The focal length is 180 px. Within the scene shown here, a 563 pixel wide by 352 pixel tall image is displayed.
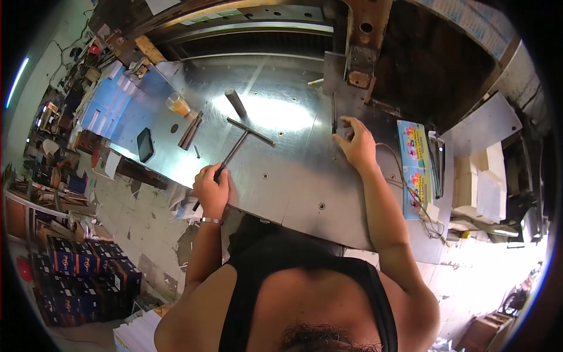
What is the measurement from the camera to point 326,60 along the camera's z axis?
0.392 m

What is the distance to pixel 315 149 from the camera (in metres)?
0.494

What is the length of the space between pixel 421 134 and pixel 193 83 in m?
0.892

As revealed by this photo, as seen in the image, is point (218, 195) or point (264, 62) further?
point (264, 62)

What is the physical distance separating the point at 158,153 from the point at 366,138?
699 millimetres

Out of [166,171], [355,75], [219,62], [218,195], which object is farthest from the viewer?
[219,62]

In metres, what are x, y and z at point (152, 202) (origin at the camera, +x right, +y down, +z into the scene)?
(-1.136, 0.236, 1.375)

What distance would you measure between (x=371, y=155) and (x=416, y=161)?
175 mm

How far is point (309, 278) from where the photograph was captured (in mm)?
204

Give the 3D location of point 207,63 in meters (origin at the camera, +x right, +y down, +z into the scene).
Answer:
(-0.313, -0.510, 0.661)

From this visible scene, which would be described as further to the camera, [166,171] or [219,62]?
[219,62]

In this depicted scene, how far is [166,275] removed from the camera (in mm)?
1197

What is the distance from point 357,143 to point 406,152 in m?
0.186

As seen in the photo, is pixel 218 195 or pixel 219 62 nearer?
pixel 218 195

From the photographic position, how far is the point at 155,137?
616 millimetres

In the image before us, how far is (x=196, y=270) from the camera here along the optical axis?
36.8 cm

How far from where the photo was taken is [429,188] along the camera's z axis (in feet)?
1.290

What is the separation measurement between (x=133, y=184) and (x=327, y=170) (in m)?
1.868

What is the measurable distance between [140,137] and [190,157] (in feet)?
1.077

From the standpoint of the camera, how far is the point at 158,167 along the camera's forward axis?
0.571 metres

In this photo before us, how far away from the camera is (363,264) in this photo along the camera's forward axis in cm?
24.7

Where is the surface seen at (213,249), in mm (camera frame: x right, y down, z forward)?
(-160, 185, 414)

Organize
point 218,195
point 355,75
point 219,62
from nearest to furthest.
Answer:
point 355,75 → point 218,195 → point 219,62
